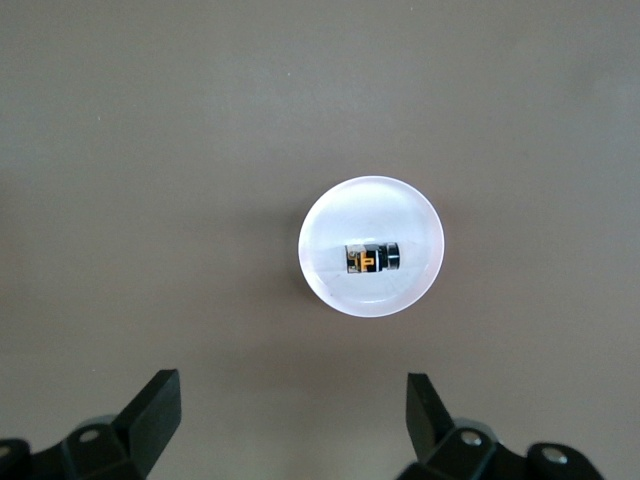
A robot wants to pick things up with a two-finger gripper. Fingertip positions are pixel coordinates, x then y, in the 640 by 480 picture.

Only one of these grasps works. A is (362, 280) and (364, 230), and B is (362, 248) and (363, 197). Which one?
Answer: A

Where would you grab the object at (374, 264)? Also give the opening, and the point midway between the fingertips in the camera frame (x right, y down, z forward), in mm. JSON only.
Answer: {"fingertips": [[336, 259], [406, 251]], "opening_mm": 90, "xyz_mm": [63, 18, 499]}

